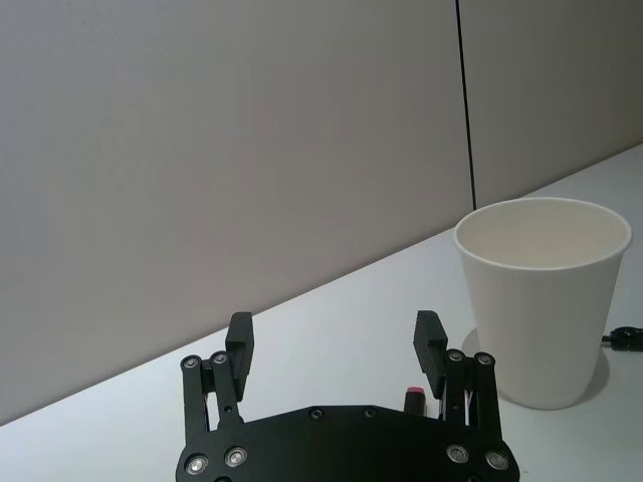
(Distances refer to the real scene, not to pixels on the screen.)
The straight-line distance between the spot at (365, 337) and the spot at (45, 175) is 296 mm.
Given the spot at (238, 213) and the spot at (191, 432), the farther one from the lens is the spot at (238, 213).
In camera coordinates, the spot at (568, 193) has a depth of 499 mm.
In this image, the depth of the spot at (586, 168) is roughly 564 mm.
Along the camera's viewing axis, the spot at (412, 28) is 396 mm out.
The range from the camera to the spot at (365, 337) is 348 mm.
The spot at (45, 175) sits 314 mm from the camera.
